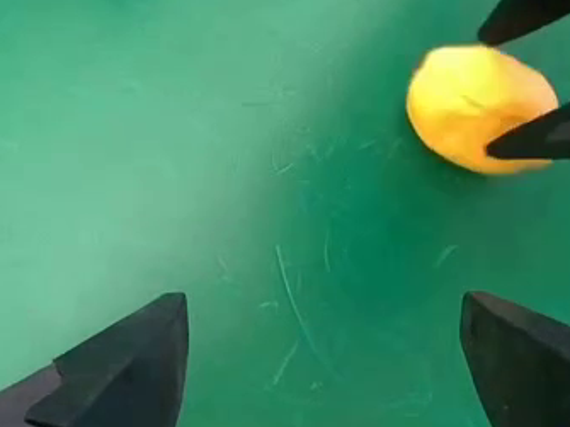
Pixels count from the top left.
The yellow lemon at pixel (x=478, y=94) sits 16 cm from the gripper's fingertips.
